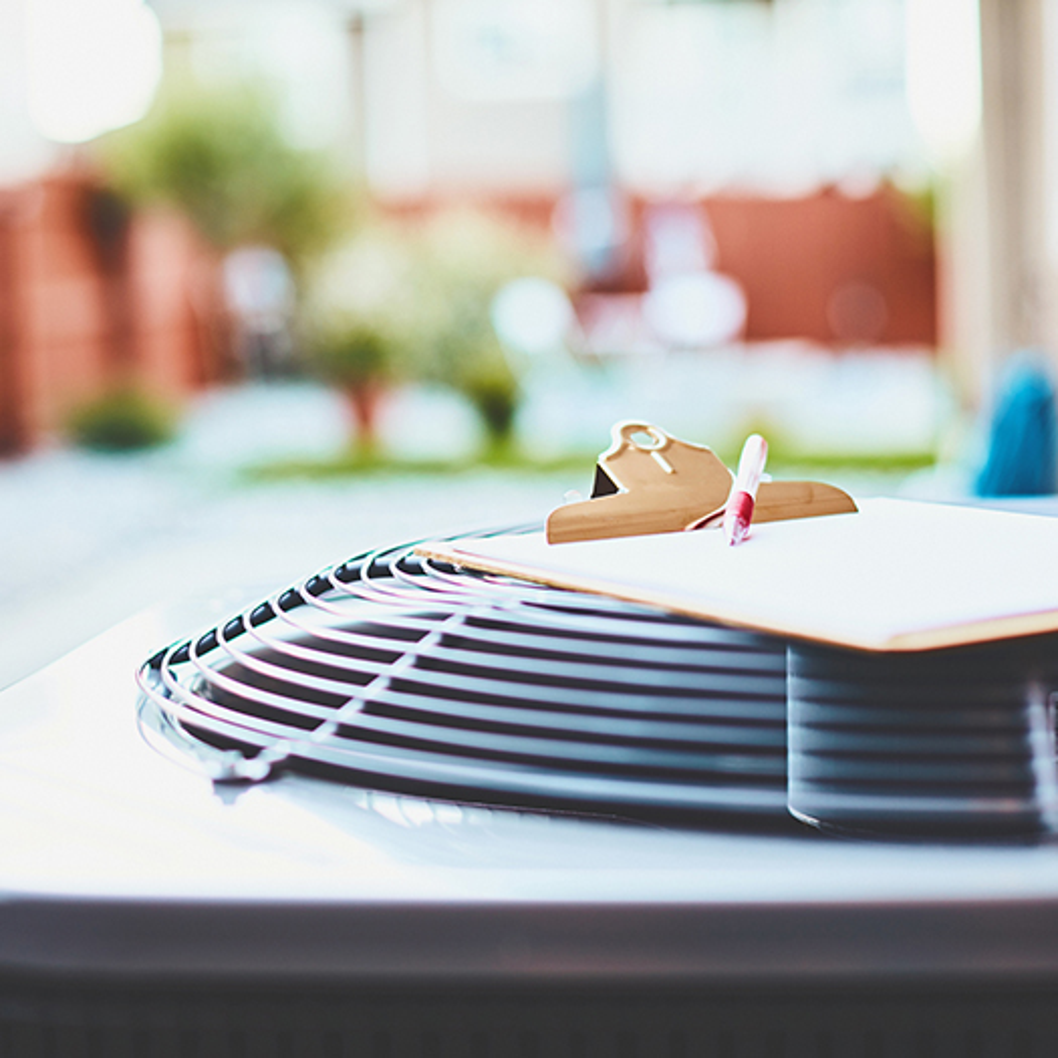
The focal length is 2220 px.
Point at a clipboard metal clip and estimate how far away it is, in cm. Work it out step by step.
Pixel: (676, 492)
Opposite edges: (551, 512), (849, 496)
Span in pixels = √((849 - 551)² + (512 - 496)²) = 298 px
Actual span ≈ 14.4 cm
Depth = focal length × actual span / span in pixels = 2220 × 14.4 / 298 = 107.3 cm
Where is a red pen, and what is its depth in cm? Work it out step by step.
Pixel: (744, 490)
Opposite edges: (732, 545), (758, 434)
Span in pixels = √((758 - 732)² + (545 - 434)²) = 114 px
Actual span ≈ 5.4 cm
Depth = focal length × actual span / span in pixels = 2220 × 5.4 / 114 = 105.2 cm
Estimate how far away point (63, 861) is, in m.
0.96
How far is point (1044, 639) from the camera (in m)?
0.99
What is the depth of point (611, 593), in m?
1.02
